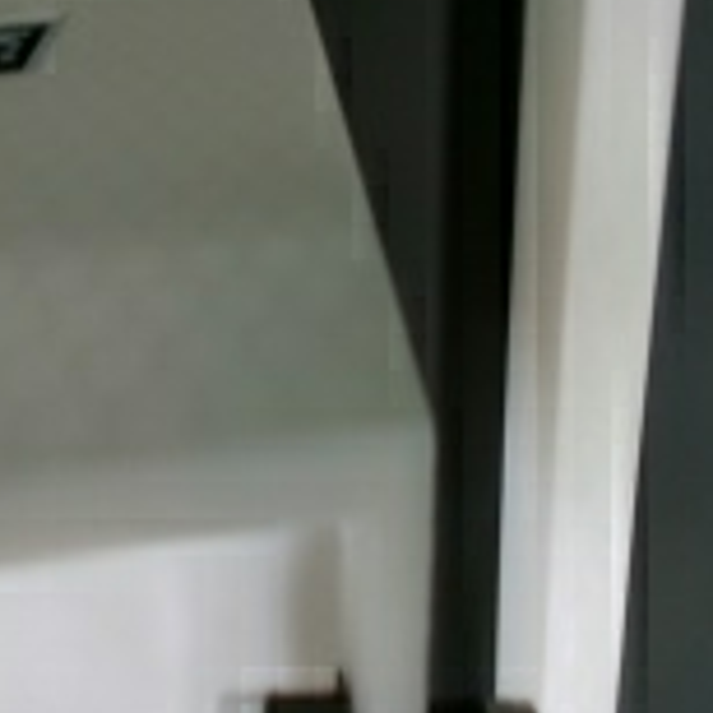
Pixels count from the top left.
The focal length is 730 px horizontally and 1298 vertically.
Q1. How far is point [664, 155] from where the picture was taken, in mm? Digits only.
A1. 156

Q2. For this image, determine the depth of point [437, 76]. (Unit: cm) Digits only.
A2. 17.4

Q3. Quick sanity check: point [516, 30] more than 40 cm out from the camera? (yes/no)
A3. No.

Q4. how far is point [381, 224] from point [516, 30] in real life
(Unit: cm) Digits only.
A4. 4.0

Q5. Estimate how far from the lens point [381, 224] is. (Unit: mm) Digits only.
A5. 181

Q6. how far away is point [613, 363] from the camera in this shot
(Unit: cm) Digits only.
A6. 16.5

